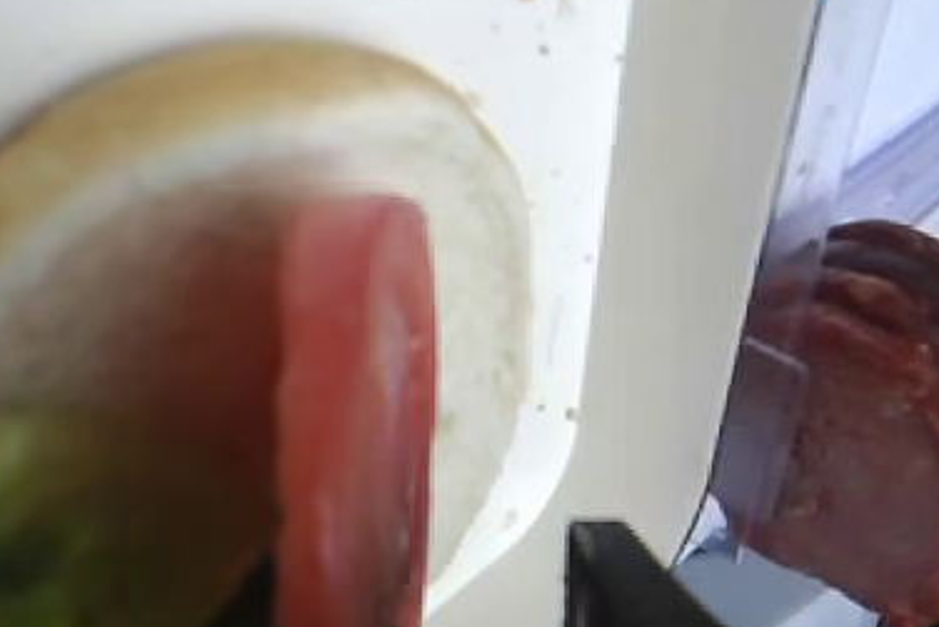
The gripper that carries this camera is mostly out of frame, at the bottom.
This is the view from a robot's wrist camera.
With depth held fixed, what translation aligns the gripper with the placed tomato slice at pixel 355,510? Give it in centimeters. 1 to the left; 2 up
